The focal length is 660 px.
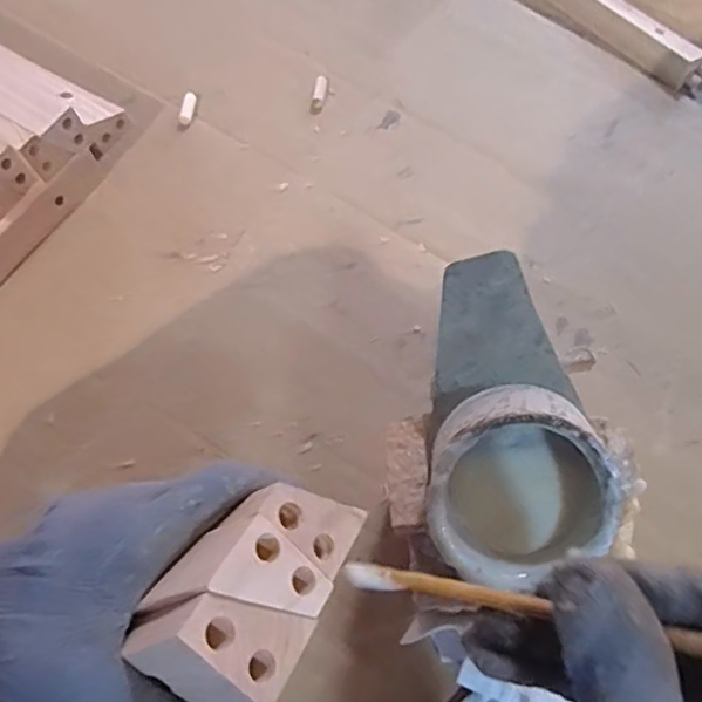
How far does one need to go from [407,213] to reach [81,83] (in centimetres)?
32.0

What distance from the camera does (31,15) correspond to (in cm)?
67.2

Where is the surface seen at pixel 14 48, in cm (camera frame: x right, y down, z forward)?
(-30.9, -27.9, 64.7)

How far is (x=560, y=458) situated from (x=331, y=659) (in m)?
0.216

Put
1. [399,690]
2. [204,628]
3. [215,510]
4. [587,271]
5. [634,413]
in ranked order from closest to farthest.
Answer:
[204,628] < [215,510] < [399,690] < [634,413] < [587,271]

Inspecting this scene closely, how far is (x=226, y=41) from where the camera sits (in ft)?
2.086

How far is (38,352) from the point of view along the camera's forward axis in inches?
22.74

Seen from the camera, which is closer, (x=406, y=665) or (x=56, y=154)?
(x=406, y=665)

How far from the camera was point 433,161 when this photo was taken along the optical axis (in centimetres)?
58.3

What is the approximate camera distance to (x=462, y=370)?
31.8 cm

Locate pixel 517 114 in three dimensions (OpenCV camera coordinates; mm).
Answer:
(152, -213, 590)

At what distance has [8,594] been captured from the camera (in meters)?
0.239

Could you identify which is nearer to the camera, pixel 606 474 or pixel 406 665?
pixel 606 474

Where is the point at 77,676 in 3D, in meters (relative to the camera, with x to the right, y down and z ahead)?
(-0.091, 0.110, 0.224)

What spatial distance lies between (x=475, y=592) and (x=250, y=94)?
543 millimetres

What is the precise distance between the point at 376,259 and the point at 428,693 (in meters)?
0.327

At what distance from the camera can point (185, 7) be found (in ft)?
2.135

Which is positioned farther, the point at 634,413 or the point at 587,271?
the point at 587,271

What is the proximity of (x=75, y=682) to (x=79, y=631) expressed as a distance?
1.6 centimetres

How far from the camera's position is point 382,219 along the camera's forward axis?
0.562 m

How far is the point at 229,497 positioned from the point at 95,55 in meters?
0.543

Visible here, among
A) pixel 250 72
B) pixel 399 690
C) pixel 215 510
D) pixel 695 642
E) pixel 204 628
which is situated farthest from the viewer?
pixel 250 72

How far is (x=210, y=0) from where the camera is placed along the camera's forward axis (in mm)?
652
